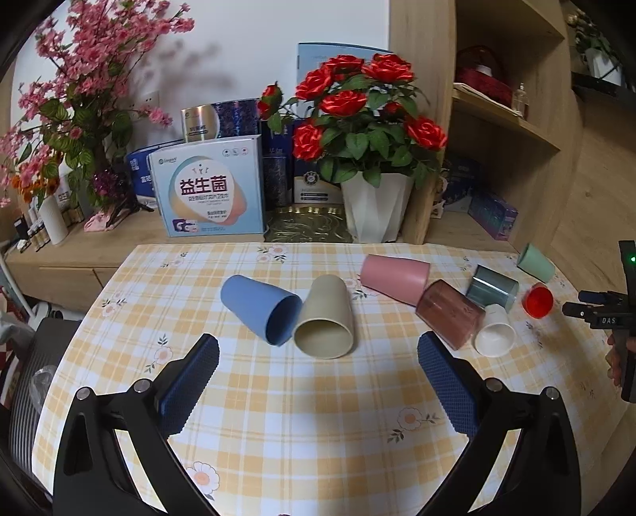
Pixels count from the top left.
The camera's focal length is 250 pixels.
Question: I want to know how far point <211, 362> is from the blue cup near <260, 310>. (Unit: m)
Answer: 0.189

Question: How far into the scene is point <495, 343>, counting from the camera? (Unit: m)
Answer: 0.289

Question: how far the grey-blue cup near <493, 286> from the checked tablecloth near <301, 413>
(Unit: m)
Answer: 0.366

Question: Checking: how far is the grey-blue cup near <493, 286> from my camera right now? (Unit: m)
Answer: 0.345

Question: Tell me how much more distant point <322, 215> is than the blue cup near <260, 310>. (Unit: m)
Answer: 0.404

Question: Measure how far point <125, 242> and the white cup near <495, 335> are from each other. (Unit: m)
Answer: 0.918

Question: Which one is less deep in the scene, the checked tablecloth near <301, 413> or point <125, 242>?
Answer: checked tablecloth near <301, 413>

